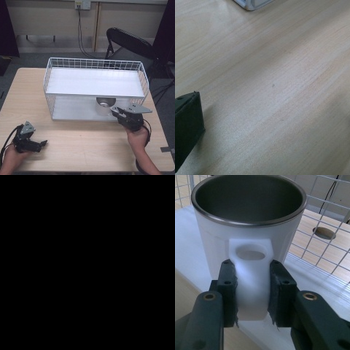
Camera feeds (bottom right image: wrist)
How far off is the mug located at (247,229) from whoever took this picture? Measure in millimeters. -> Around 85 millimeters.
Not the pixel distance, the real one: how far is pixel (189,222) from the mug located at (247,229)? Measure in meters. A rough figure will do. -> About 0.27 meters apart.
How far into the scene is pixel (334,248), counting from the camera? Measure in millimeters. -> 338 millimeters.
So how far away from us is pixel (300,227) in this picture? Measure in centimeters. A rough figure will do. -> That's 38 centimeters.
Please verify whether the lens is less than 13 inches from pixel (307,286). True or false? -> true
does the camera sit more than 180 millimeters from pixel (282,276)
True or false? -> false
